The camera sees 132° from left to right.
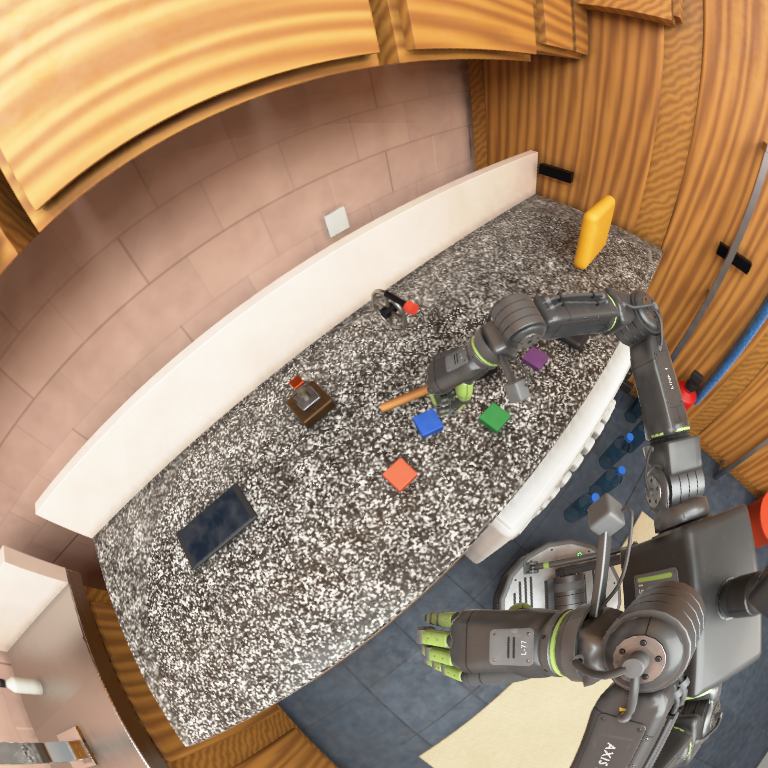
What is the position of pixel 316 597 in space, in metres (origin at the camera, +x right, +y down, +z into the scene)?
(-0.130, 0.412, 0.542)

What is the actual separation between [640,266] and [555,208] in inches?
19.00

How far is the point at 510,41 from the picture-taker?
44.9 cm

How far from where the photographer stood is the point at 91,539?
108.1cm

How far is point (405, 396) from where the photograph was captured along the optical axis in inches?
29.39

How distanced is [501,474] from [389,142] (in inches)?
51.91

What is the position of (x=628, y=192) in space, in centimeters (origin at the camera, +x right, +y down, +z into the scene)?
(100.0, -78.3, 94.1)

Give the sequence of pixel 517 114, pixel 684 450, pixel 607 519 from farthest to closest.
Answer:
pixel 517 114, pixel 684 450, pixel 607 519

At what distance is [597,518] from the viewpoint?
19.7cm

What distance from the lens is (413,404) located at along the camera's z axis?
0.76 meters

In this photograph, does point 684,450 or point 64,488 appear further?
point 64,488

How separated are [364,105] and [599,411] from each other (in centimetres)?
132.2

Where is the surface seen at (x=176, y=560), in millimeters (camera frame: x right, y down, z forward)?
(-497, 423, 611)

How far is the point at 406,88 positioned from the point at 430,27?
87.9 centimetres

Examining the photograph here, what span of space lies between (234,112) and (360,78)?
1.663 ft

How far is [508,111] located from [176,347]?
5.637 ft

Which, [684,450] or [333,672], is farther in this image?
[333,672]

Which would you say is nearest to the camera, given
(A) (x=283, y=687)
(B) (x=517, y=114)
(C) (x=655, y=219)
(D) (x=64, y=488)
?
(A) (x=283, y=687)

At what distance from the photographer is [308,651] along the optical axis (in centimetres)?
47.7

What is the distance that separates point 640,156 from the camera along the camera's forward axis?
0.79 metres

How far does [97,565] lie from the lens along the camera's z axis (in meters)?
1.16

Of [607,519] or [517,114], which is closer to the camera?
[607,519]

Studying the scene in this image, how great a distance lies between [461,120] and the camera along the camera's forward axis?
128.3cm
